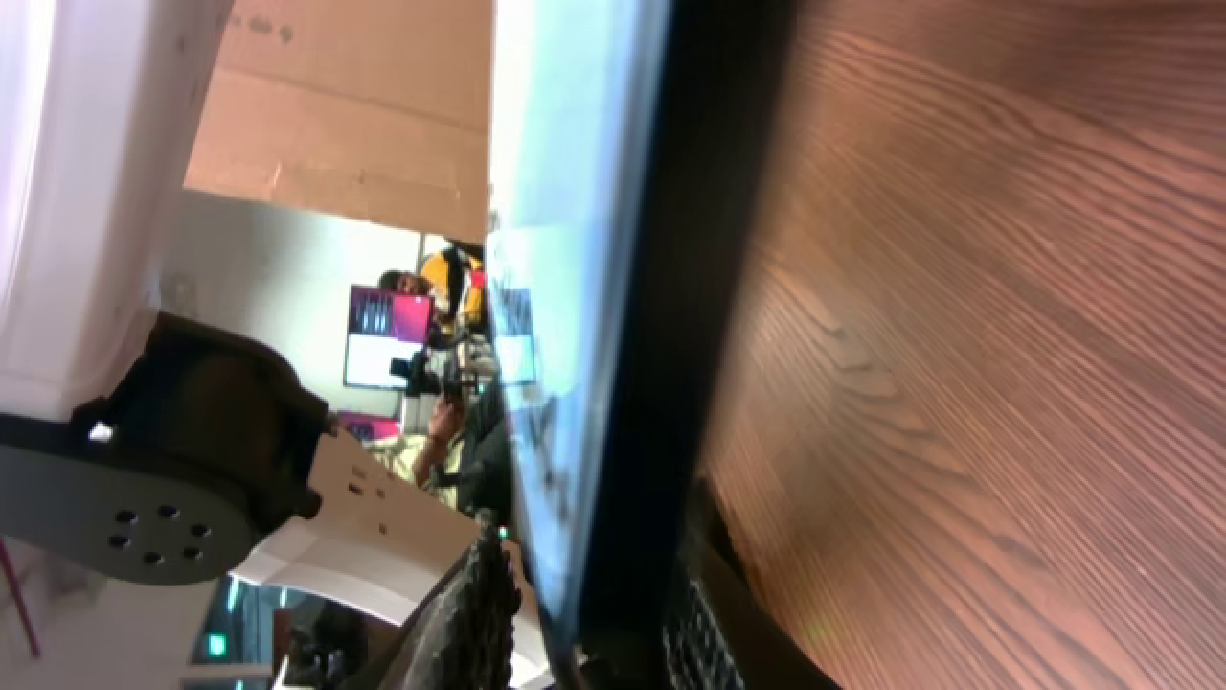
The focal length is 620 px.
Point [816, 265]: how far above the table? approximately 0.0cm
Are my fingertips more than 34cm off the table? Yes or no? no
